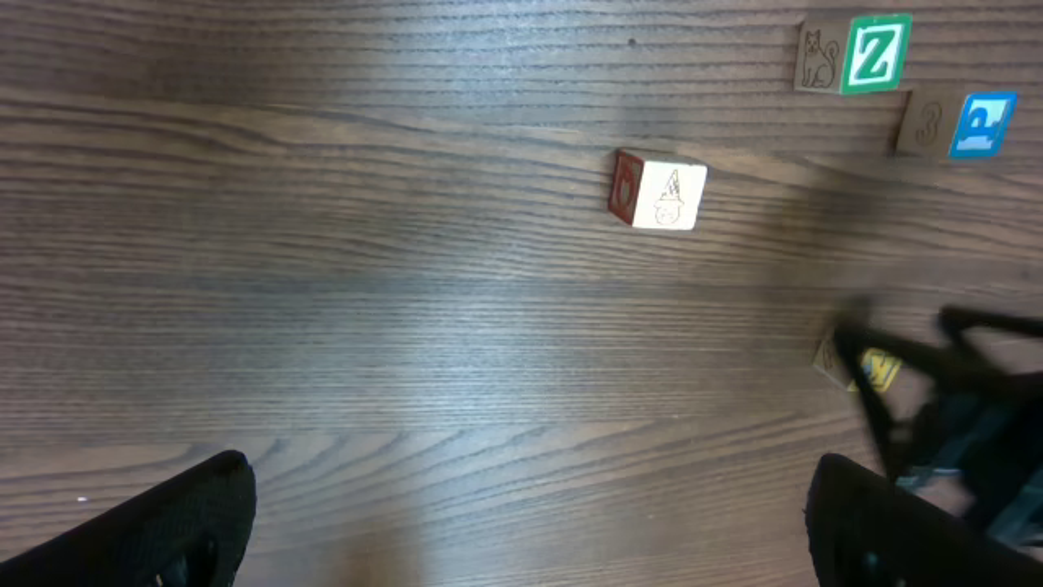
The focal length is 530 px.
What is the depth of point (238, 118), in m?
0.207
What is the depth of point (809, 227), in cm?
29.0
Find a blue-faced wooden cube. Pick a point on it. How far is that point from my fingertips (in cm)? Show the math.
Where the fingertips would meet: pixel (517, 482), depth ≈ 9.5 cm
Blue-faced wooden cube: pixel (957, 121), depth ≈ 24.8 cm
Forward = object depth − fingertip depth = 24.8 − 9.5 = 15.3 cm
Right of the fingertips ≈ 20.6 cm
Down from the fingertips ≈ -11.6 cm
Total distance = √(forward² + right² + down²) = √(15.3² + 20.6² + (-11.6)²) = 28.2 cm
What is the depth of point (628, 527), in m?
0.360
